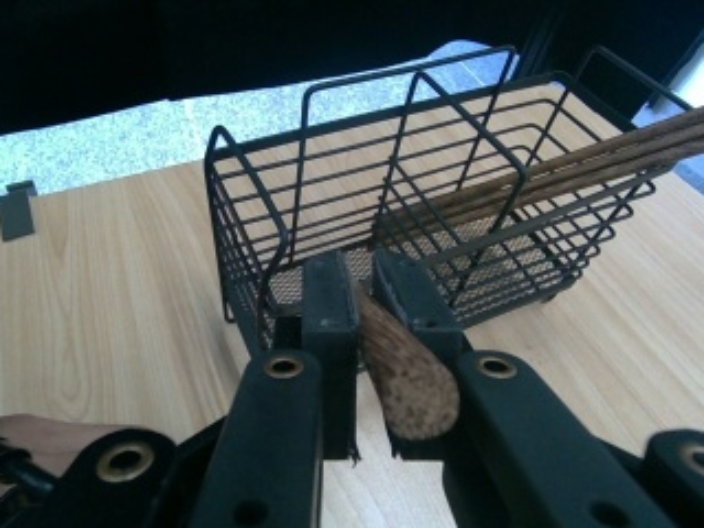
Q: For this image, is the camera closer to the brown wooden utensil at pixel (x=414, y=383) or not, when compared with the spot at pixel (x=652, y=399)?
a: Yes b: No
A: a: Yes
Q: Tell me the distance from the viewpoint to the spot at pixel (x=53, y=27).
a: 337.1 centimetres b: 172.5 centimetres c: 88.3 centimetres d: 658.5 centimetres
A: c: 88.3 centimetres
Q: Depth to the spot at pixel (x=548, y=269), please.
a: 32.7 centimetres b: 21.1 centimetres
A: a: 32.7 centimetres
